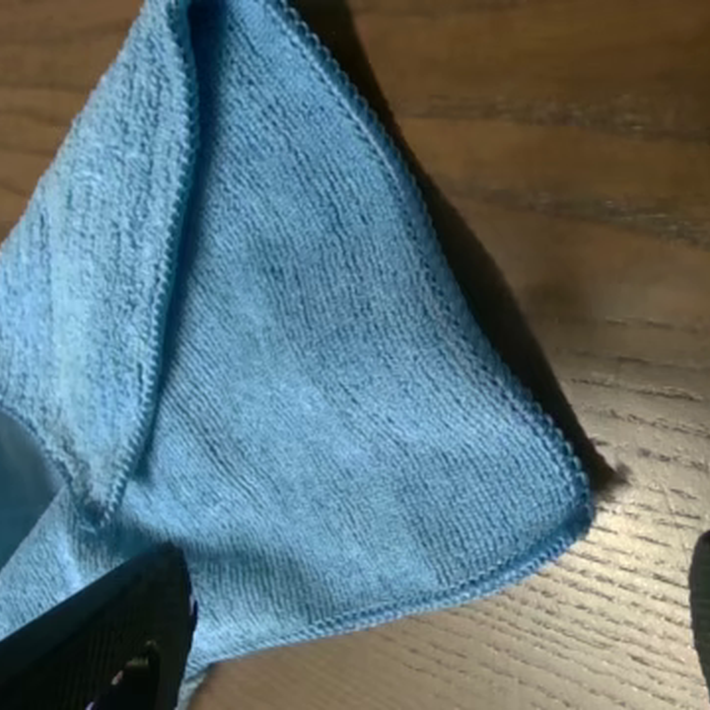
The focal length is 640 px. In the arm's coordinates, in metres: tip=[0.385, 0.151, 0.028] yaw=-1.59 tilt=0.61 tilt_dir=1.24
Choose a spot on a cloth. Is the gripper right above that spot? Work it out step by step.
Cloth: pixel (259, 407)
Spot straight below the gripper: (535, 491)
Gap right in the image: about -0.074 m
Gap up in the image: about 0.004 m
Image right, in the arm's axes = (cos(yaw), sin(yaw)) = (cos(-1.59), sin(-1.59)) = (-0.019, -1.000)
Image up, in the arm's axes = (-sin(yaw), cos(yaw)) = (1.000, -0.019)
Move = gap right * image right + gap up * image up = -0.074 * (-0.019, -1.000) + 0.004 * (1.000, -0.019) = (0.005, 0.074) m
Goal = tip + move = (0.385, 0.151) + (0.005, 0.074) = (0.390, 0.225) m
Length of the move = sqrt(0.005^2 + 0.074^2) = 0.074 m
Lined up (within 0.02 m)? 0.074 >= 0.02, so no
